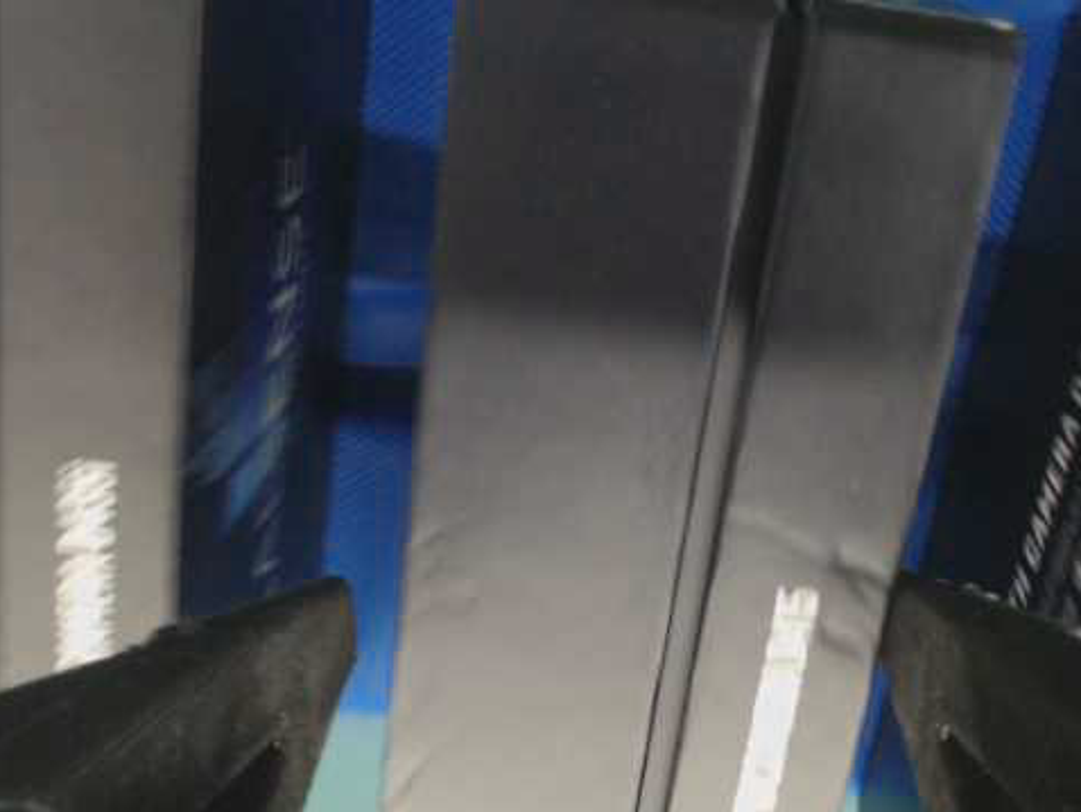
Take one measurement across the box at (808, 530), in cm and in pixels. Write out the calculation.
Real size ≈ 2.0 cm
Edge pixels: (719, 514), (899, 547)
Apparent size = √((899 − 719)² + (547 − 514)²) = 183 px
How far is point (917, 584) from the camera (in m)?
0.146
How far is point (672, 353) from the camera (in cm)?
14.9
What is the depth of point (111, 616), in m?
0.168
